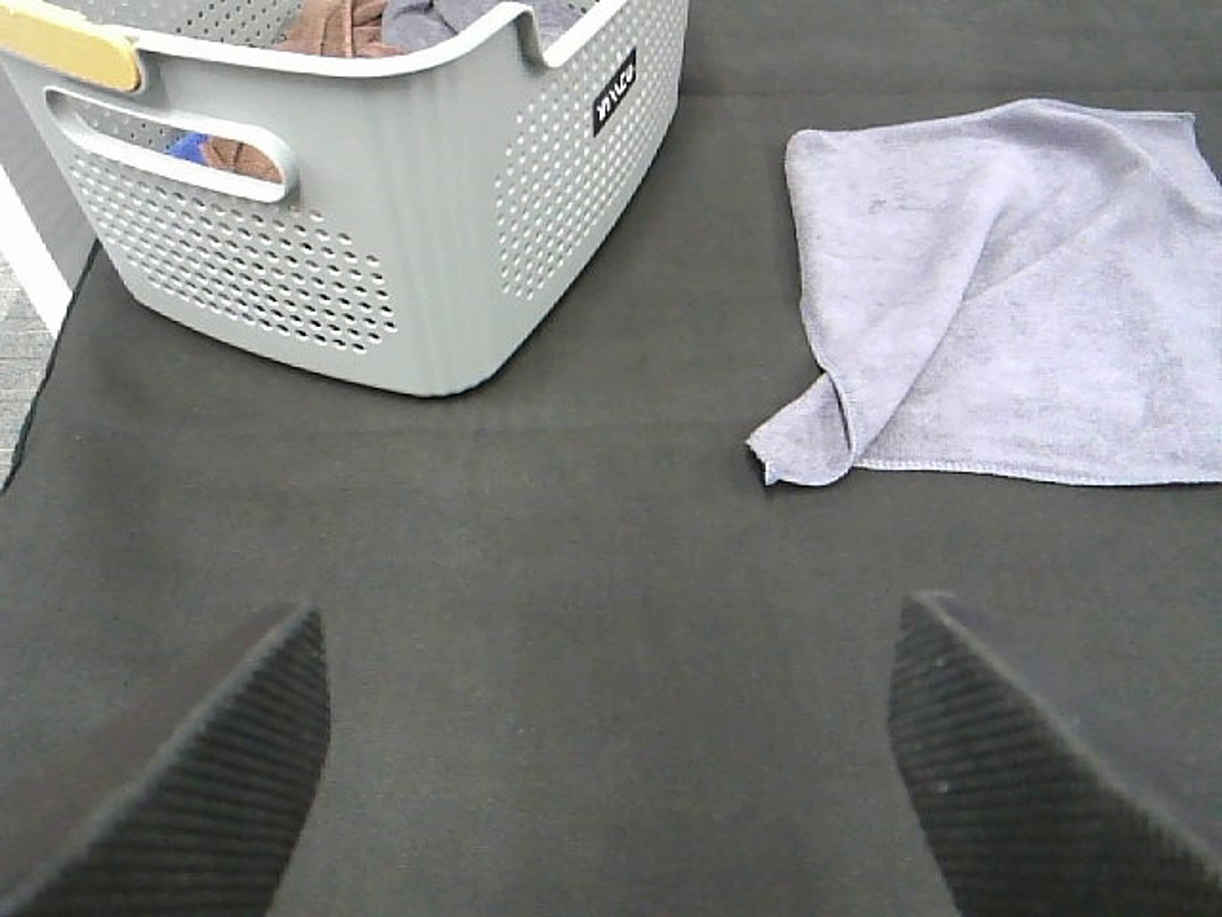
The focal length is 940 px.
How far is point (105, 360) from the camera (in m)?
0.51
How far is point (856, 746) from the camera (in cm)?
37.2
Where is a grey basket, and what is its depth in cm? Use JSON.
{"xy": [411, 230], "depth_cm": 39.6}
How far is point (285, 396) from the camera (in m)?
0.49
